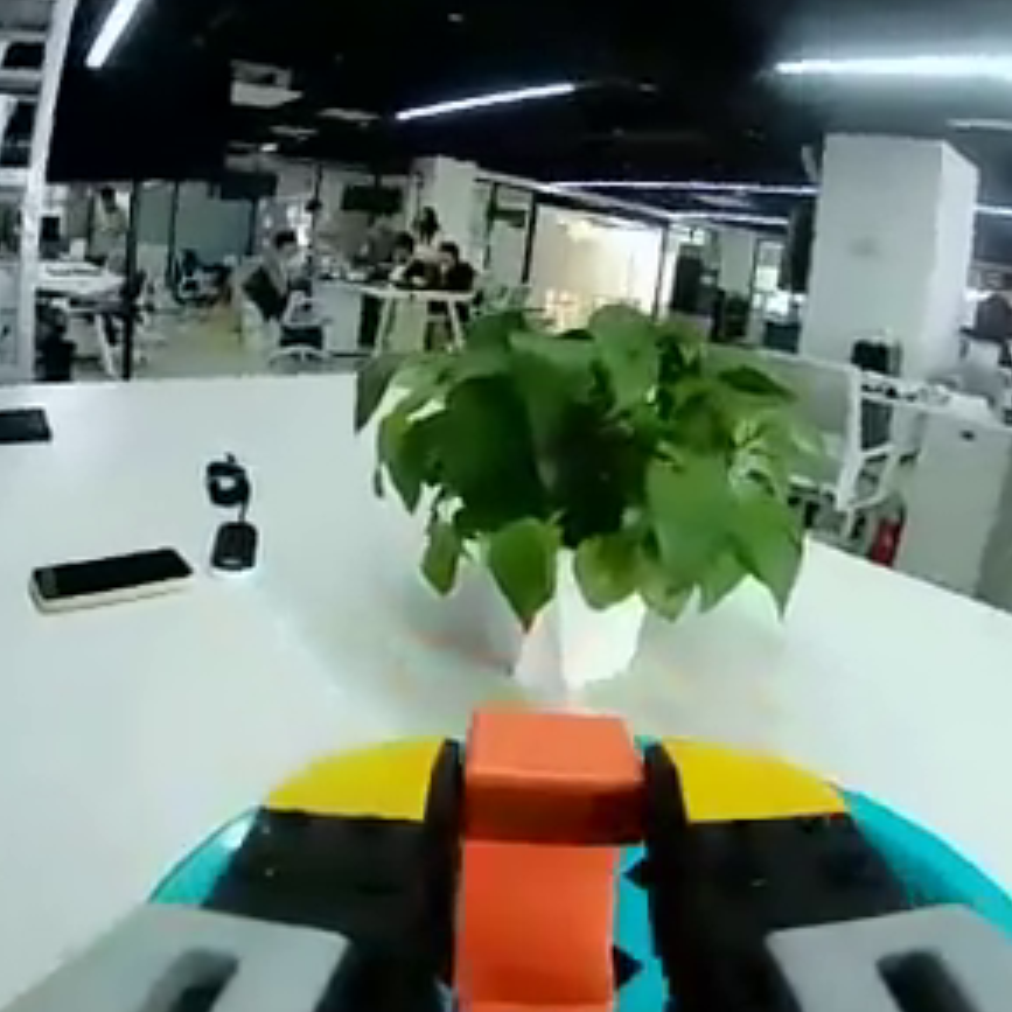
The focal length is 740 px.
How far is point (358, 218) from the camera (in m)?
6.299
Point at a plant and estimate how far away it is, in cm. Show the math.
Position in the image: (642, 449)
Endpoints: (585, 332), (598, 608)
Size in pixels = sqrt((598 - 585)^2 + (608 - 332)^2) = 276 px
True size ≈ 19.0 cm
Depth = focal length * true size / size in pixels = 740 * 19.0 / 276 = 50.9 cm
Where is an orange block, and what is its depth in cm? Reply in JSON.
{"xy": [548, 775], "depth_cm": 10.8}
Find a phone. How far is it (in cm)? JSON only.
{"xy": [127, 576], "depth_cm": 62.2}
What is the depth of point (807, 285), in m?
5.459
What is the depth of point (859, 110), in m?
4.600
